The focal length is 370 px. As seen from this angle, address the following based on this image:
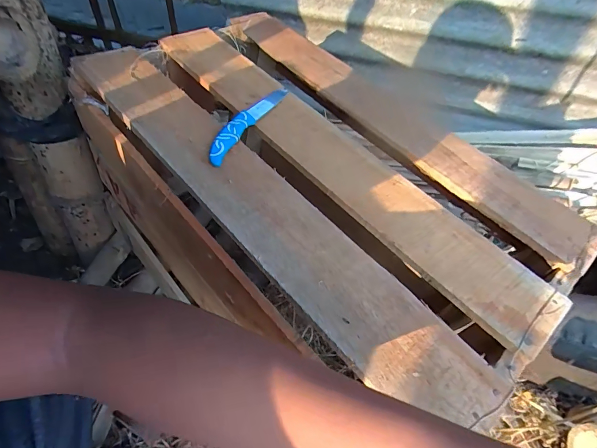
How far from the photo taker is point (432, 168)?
0.437 metres

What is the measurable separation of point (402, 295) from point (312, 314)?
8.4 centimetres

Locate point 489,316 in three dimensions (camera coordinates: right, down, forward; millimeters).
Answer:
(162, 79, 325)

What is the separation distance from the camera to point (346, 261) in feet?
1.089

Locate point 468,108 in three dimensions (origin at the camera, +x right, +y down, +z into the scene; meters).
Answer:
(0.401, -0.274, 0.896)

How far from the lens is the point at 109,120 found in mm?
416

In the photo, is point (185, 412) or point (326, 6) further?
point (326, 6)

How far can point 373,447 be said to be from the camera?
0.513ft

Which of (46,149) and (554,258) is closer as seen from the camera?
(554,258)

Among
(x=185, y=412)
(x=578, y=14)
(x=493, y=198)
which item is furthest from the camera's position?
(x=578, y=14)

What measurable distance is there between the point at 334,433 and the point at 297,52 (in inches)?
19.44

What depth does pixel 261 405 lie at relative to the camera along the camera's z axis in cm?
17.6

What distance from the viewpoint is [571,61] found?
812mm

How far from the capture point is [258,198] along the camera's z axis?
14.02 inches

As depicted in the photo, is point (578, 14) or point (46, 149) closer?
point (46, 149)

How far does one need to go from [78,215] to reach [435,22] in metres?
0.839

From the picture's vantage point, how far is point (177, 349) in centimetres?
19.6

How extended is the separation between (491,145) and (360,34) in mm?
393

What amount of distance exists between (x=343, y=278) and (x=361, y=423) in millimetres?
161

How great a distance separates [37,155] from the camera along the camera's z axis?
20.59 inches

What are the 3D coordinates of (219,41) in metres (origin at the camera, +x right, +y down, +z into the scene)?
(-0.116, -0.267, 0.527)

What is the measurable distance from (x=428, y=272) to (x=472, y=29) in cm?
71.5

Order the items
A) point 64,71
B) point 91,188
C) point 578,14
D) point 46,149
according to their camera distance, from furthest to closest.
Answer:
point 578,14
point 91,188
point 46,149
point 64,71
